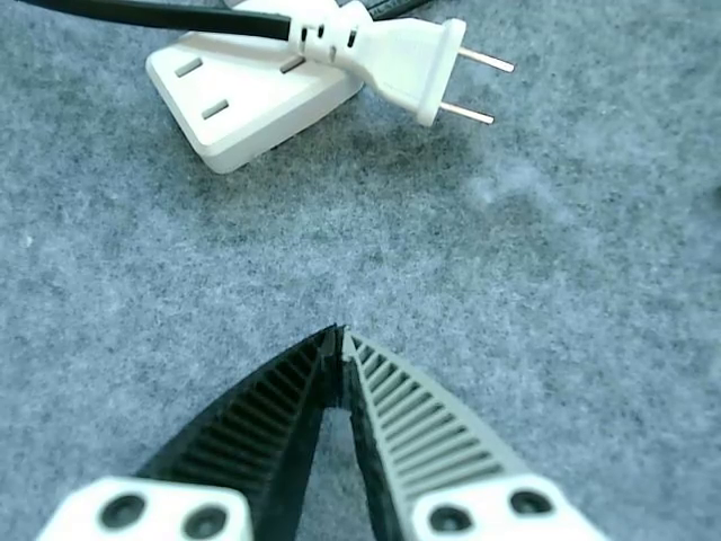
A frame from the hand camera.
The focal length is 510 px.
Between the spot at pixel x=116, y=513 and the socket seen at x=242, y=96, how far is it? Roughly is fine.
9 cm
Give me the difference in range between the socket seen at x=242, y=96 and the spot at pixel x=116, y=513, the first being farther. Roughly is fine.
5 cm
Which sits in front relative to the camera, the spot at pixel x=30, y=256 or the spot at pixel x=255, y=441?
the spot at pixel x=255, y=441
camera to the spot at pixel x=319, y=126 distance pls
Roughly is fine.
14 cm
Which of the spot at pixel x=292, y=328 and the spot at pixel x=114, y=515 is the camera farther from?
the spot at pixel x=292, y=328
I need to know: is the spot at pixel x=154, y=366 over 30 cm from the camera? (Y/N)
N
